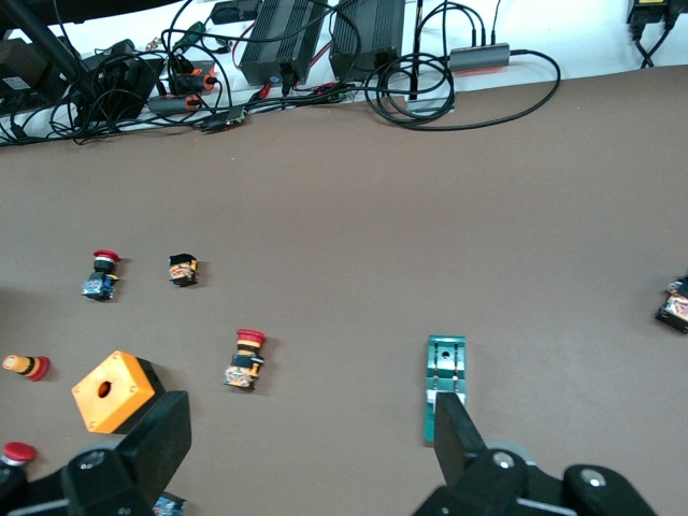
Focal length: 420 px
Q: which one is more distant pixel <413, 473> or pixel <221, 248>
A: pixel <221, 248>
Q: which one is more distant pixel <598, 152> or pixel <647, 276>
A: pixel <598, 152>
Q: which one is more distant pixel <498, 352> or pixel <456, 190>
A: pixel <456, 190>
